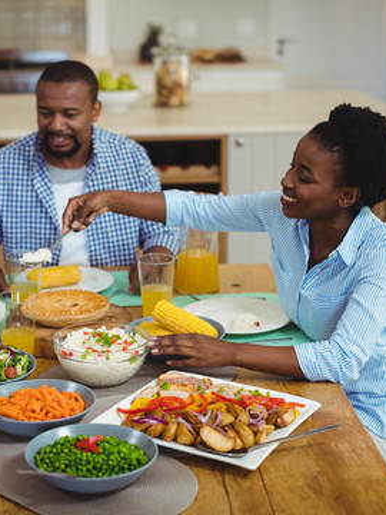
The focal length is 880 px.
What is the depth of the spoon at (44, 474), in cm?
123.2
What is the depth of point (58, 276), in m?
2.152
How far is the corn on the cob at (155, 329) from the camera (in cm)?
177.1
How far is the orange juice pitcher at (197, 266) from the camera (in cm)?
214.8
